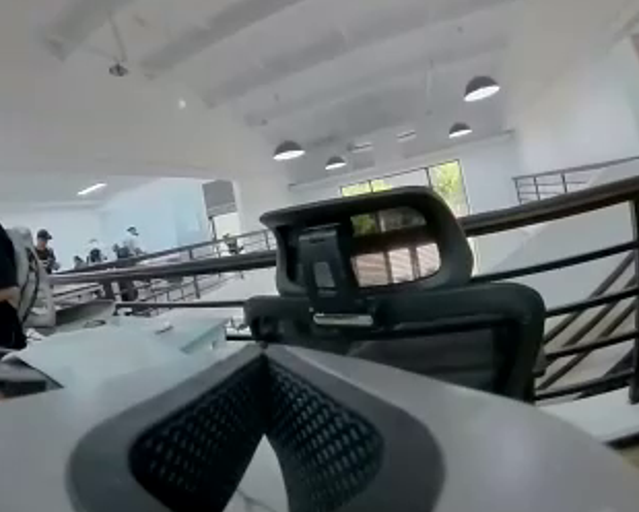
The estimated depth of pixel 174,83 from the camera is 4.48 m.
The estimated depth of pixel 328,91 from the camera is 5.64 m.
The estimated depth of pixel 264,331 from the camera is 0.64 m.
The estimated depth of the chair @ 394,298 from the camera is 0.45 m.
